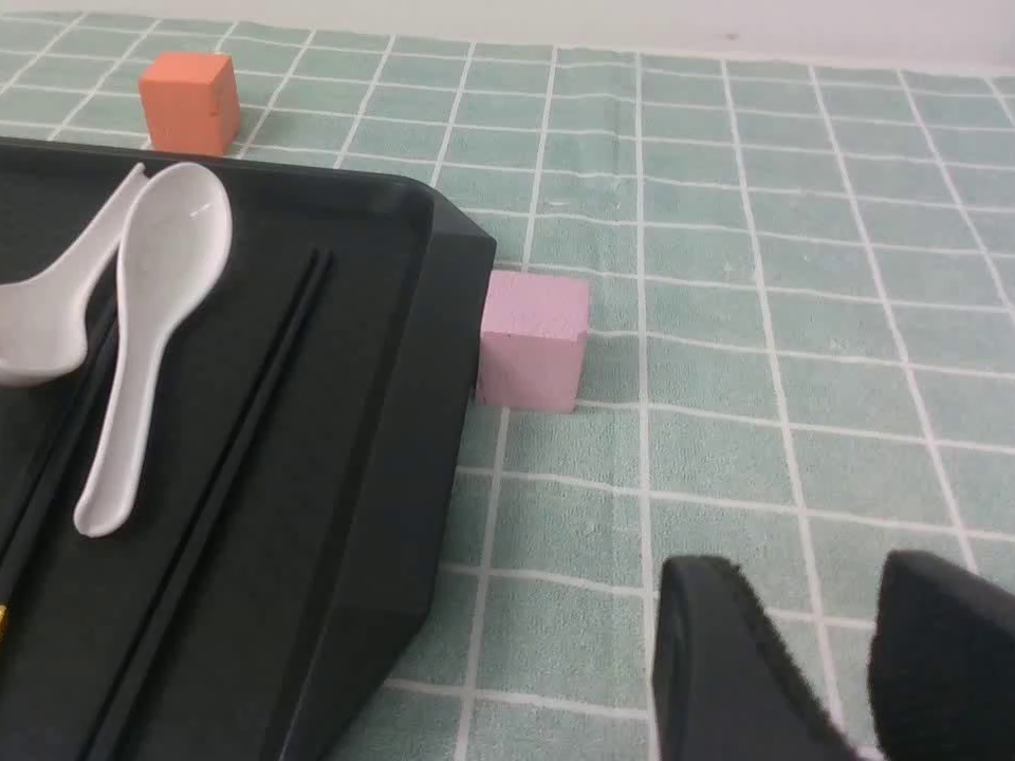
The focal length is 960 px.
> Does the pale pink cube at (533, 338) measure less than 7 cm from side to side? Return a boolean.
true
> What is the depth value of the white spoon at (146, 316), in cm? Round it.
33 cm
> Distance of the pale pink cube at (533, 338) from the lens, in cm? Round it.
31 cm
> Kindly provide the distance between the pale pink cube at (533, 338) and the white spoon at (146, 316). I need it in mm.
133 mm
